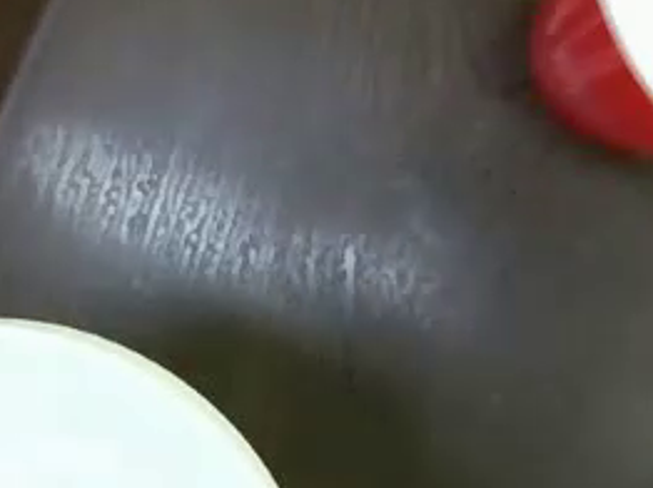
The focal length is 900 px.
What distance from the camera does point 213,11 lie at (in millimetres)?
268

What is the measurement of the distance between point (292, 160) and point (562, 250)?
0.283 ft

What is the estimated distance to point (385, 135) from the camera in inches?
10.63

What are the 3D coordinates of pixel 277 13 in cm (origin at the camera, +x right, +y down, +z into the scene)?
(-1.4, -7.0, 26.9)

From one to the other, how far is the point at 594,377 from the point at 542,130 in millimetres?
78

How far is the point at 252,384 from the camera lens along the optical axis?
26.9cm

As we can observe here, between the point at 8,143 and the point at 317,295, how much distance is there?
10.5cm

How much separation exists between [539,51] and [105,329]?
15.3cm

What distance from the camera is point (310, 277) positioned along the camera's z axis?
0.883 feet

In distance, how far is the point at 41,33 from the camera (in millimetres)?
266

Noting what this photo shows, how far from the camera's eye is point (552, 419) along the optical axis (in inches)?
10.74

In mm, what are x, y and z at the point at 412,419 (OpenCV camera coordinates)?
(26, 53, 271)

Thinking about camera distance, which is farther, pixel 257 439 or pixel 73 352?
pixel 257 439

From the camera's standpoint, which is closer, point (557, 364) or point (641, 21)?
point (641, 21)

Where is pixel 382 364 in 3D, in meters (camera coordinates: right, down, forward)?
(0.017, 0.036, 0.270)

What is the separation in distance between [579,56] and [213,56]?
0.362 feet

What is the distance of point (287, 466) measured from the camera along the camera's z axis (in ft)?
0.88

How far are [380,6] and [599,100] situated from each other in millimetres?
83

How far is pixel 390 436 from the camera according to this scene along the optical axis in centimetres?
27.1

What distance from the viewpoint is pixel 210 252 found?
26.8cm
